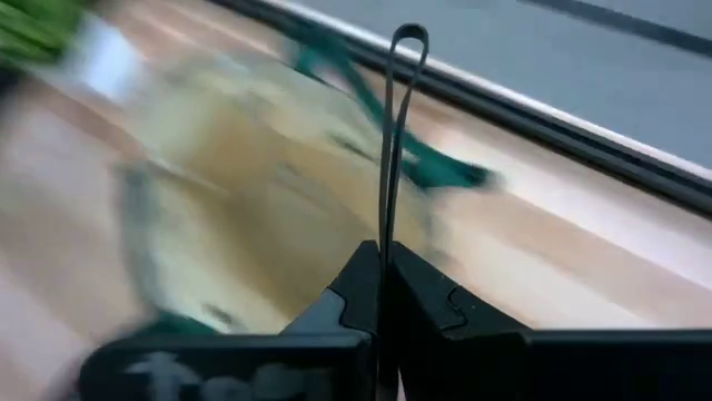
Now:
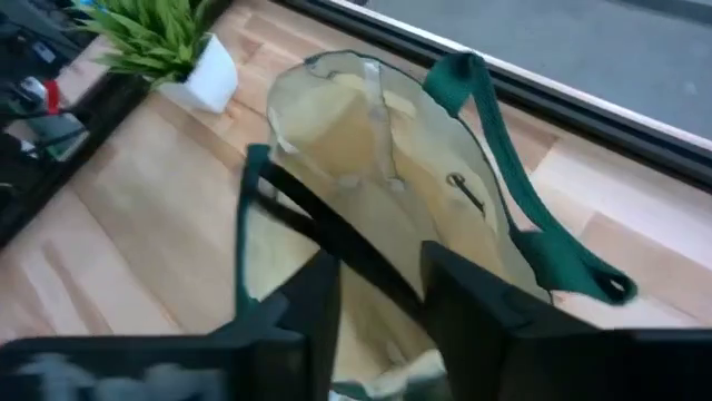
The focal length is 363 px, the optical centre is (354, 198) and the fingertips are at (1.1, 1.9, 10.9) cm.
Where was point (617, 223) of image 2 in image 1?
[510, 194]
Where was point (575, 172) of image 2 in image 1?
[469, 147]
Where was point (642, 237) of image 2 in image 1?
[532, 207]
